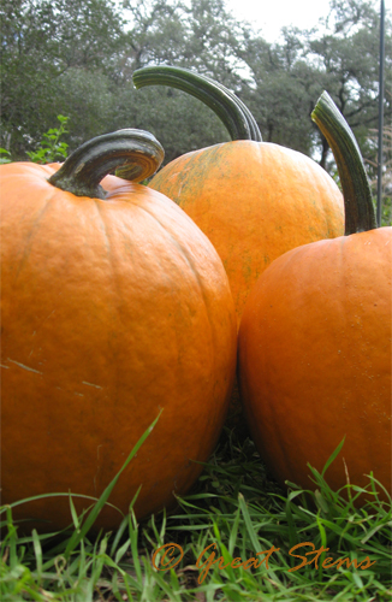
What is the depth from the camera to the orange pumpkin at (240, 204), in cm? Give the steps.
Opposite edges: (149, 66), (282, 254)
Physical size across the line of sight ≈ 25.3 cm
Apparent size = √((282 − 149)² + (254 − 66)²) = 230 px
Focal length ≈ 640 px
Distance = focal length × physical size ÷ apparent size = 640 × 25.3 ÷ 230 = 70.4 cm
